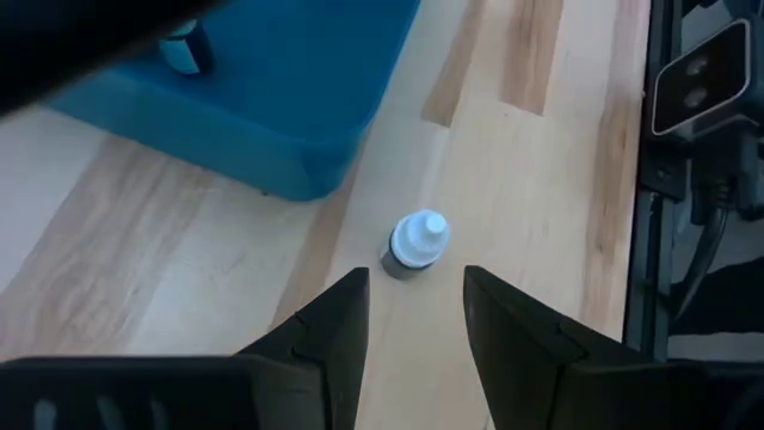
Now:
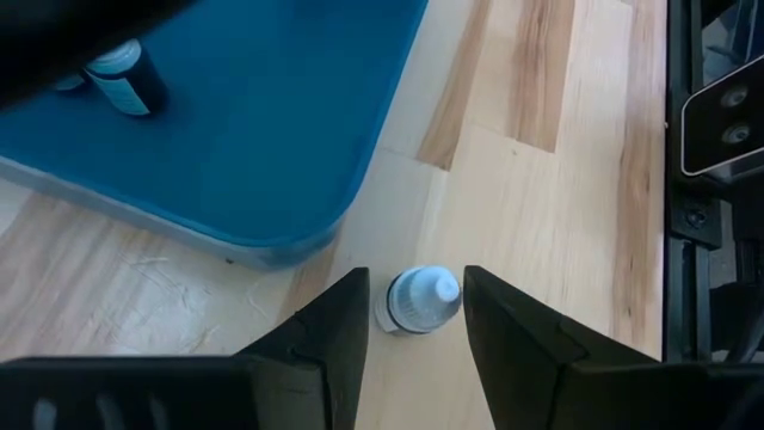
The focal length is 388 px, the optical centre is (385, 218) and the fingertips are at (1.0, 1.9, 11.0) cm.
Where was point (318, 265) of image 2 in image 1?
[336, 204]
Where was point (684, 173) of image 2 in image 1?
[654, 134]
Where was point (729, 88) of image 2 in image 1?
[694, 59]
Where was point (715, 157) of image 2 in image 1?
[679, 118]
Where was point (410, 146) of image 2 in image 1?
[415, 106]
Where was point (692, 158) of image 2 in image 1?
[660, 119]
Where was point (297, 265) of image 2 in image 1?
[320, 201]
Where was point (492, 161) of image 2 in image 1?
[487, 121]
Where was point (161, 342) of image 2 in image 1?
[209, 259]
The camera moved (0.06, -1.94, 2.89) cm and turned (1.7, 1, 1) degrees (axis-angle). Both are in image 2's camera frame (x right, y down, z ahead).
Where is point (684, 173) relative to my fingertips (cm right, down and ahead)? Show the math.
Same point in image 1: (654, 134)
Lens distortion: small
Without the rotation = (654, 134) rotated by (-1.7, -1, -1) degrees = (641, 142)
Parallax in x = 641 - 684 = -43 px
Pixels from centre = 641 - 385 = 256 px
Depth = (focal length * move right - pixels from centre * move ahead) / parallax = (388 * 0.06 - 256 * 2.89) / (-43) = (23.28 - 739.84) / (-43) = -716.56 / (-43) = 16.7 cm
Right of the camera: about 13.1 cm
Down from the camera: about -2.0 cm
Offset = (right, down, depth) - fingertips = (13.1, -2.0, 16.7) - (1.0, 1.9, 11.0) = (12.1, -3.9, 5.7) cm
Between the fingers? no
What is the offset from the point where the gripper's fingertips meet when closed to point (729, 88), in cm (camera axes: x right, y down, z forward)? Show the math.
Same point in image 1: (694, 59)
Lens distortion: small
Without the rotation = (694, 59) rotated by (-1.7, -1, -1) degrees = (677, 69)
Parallax in x = 677 - 729 = -52 px
Pixels from centre = 677 - 385 = 292 px
Depth = (focal length * move right - pixels from centre * move ahead) / parallax = (388 * 0.06 - 292 * 2.89) / (-52) = (23.28 - 843.88) / (-52) = -820.6 / (-52) = 15.8 cm
Right of the camera: about 14.2 cm
Down from the camera: about -5.4 cm
Offset = (right, down, depth) - fingertips = (14.2, -5.4, 15.8) - (1.0, 1.9, 11.0) = (13.2, -7.3, 4.8) cm
Between the fingers? no
